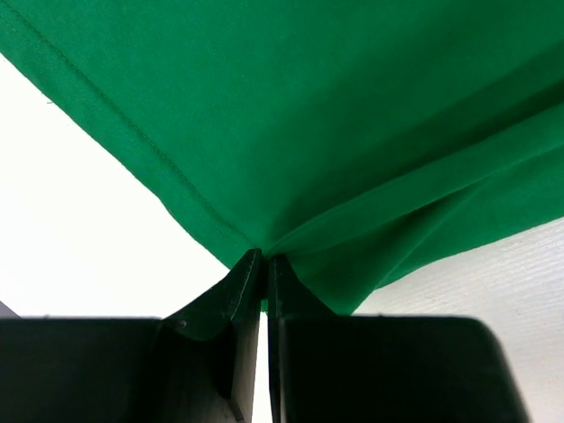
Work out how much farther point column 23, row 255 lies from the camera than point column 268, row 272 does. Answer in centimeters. About 11.0 cm
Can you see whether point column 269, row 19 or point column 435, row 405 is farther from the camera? Point column 269, row 19
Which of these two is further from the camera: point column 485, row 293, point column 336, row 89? Point column 485, row 293
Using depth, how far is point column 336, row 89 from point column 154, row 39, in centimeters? About 7.4 cm
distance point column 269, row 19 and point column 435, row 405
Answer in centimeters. About 12.5 cm
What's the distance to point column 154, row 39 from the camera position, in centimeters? About 13.7 cm
